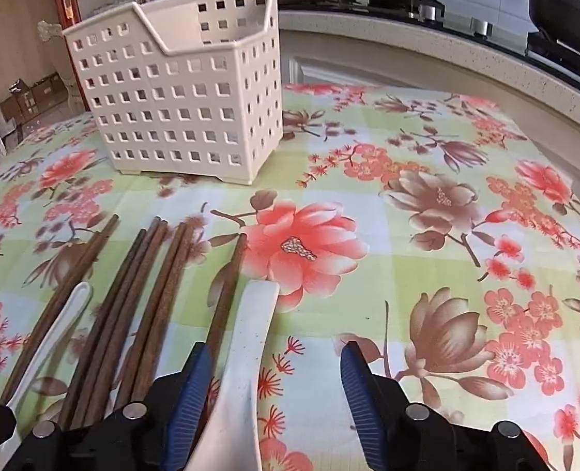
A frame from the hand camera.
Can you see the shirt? No
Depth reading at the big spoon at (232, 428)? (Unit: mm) 108 millimetres
